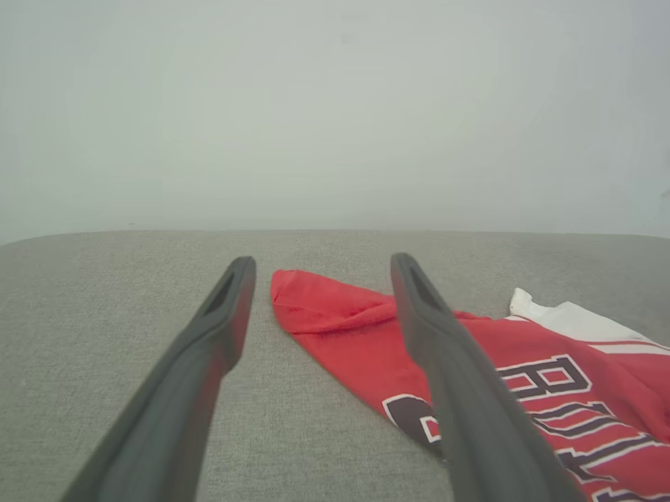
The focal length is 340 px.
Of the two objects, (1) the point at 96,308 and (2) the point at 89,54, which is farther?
(2) the point at 89,54

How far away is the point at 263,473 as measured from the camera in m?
0.202

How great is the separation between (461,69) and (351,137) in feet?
0.697

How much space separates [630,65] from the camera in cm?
57.6

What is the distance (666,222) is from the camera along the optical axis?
2.494 ft

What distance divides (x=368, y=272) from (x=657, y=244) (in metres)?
0.497

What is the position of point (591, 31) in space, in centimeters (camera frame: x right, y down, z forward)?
(43.4, -37.2, 54.3)

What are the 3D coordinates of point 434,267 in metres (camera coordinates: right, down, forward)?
(0.116, 0.019, 0.401)

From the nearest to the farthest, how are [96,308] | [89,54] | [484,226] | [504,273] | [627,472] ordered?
[627,472] < [96,308] < [504,273] < [89,54] < [484,226]

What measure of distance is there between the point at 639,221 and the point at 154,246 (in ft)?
3.195

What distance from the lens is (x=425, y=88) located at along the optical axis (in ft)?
1.844

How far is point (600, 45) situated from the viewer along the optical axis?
0.556 meters

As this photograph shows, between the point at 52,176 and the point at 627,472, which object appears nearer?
the point at 627,472

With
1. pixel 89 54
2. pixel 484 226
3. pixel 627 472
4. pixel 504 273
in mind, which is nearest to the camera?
pixel 627 472

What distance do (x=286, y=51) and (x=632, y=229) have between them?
0.835 metres

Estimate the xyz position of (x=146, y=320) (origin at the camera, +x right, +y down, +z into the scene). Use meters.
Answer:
(-0.165, 0.061, 0.301)

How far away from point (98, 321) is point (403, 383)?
0.861 feet

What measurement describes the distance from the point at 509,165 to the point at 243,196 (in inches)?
19.87

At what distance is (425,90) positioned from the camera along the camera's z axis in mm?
564

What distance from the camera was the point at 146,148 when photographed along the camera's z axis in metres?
0.564

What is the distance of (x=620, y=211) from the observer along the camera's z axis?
0.728 m

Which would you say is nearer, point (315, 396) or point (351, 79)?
point (315, 396)

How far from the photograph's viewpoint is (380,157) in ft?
2.010
